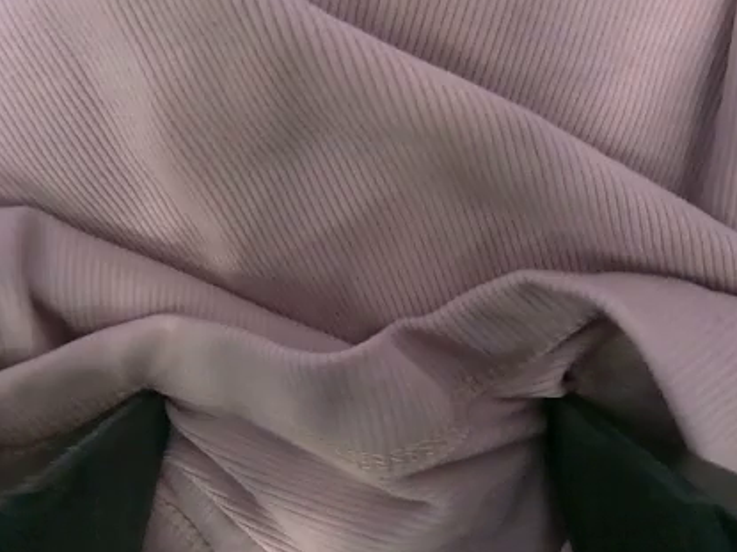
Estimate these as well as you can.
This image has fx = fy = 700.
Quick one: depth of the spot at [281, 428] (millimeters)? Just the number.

120

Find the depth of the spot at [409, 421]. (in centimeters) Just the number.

11.5

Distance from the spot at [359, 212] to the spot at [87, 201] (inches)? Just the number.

2.0

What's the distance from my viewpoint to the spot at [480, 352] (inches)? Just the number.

4.6

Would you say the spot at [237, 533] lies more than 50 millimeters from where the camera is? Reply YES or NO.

YES

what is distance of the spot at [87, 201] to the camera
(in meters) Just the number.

0.128

